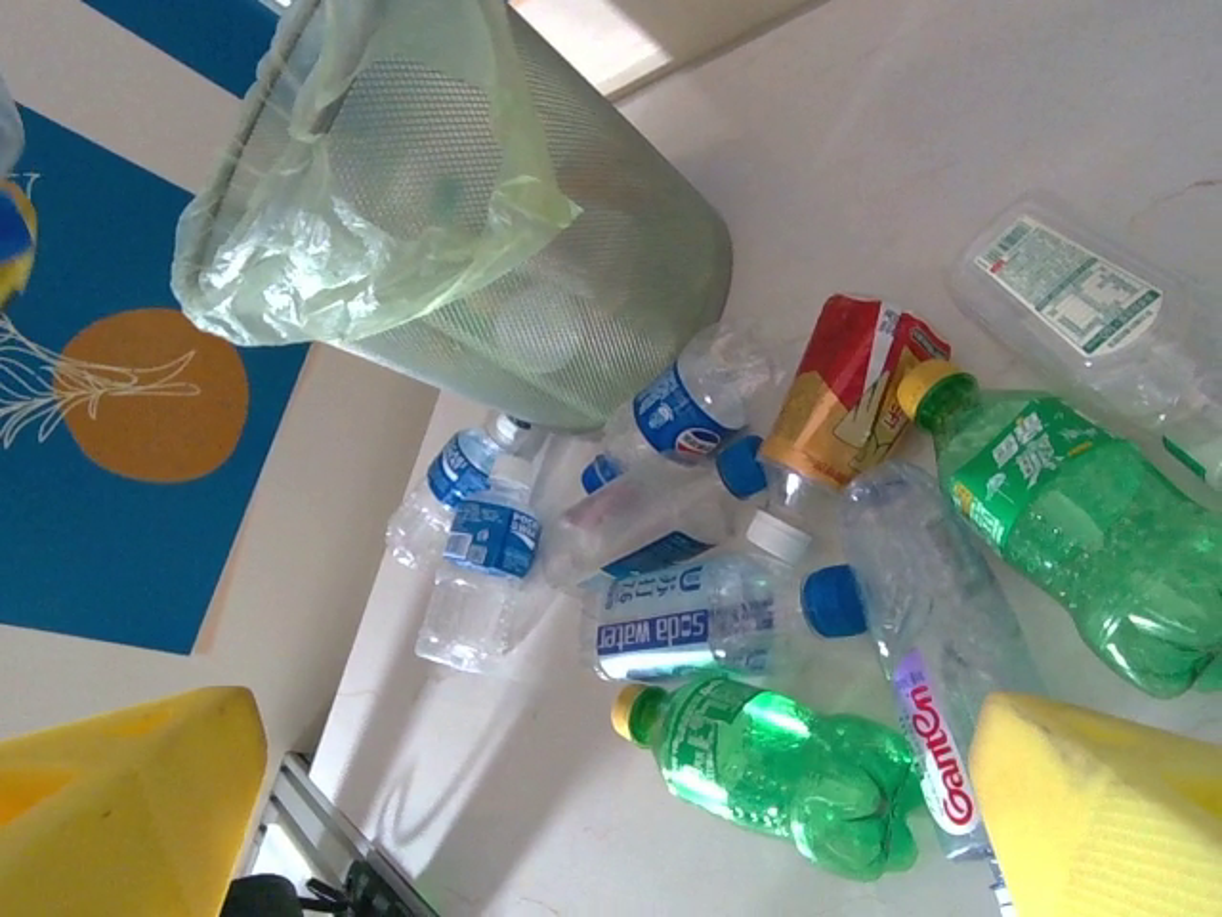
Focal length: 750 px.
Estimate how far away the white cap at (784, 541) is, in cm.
36.9
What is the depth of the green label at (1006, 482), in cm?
27.0
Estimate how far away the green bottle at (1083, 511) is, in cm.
25.8
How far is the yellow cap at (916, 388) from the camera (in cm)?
32.7
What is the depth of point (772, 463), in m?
0.370
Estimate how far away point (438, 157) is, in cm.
35.2
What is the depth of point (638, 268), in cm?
46.1
